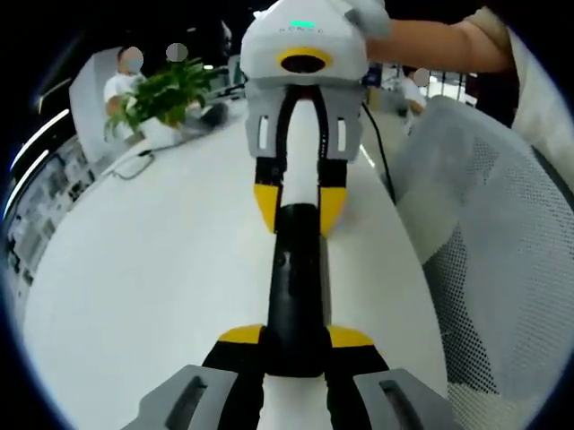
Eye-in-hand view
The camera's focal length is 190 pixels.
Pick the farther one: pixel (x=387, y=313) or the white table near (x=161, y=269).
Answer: white table near (x=161, y=269)
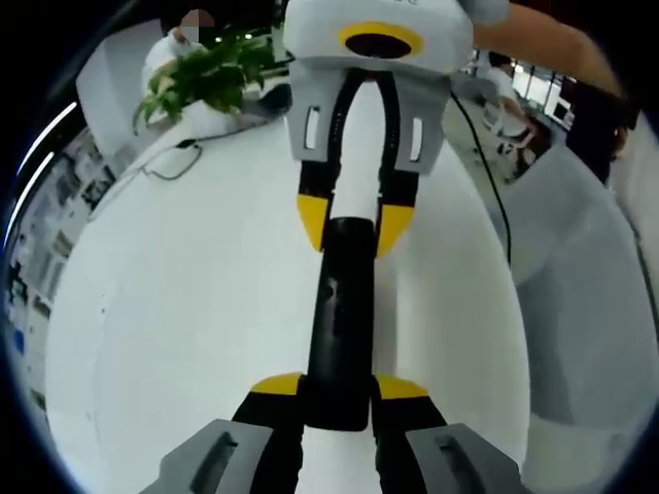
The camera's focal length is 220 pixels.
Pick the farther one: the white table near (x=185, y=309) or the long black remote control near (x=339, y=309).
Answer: white table
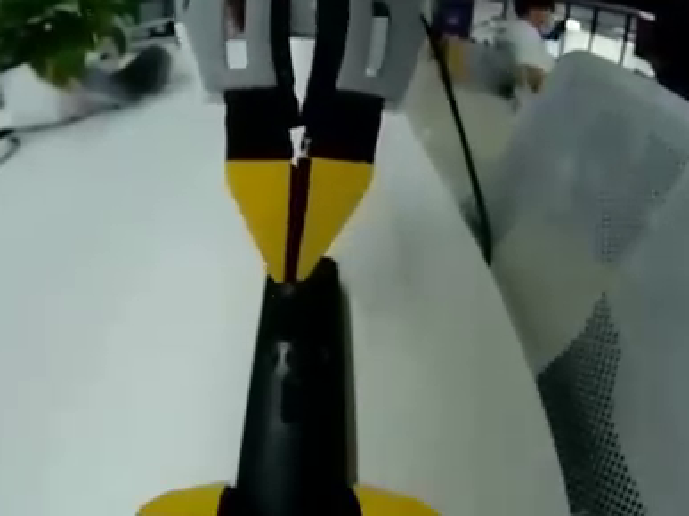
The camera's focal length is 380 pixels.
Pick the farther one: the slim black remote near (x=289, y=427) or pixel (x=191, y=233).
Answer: pixel (x=191, y=233)
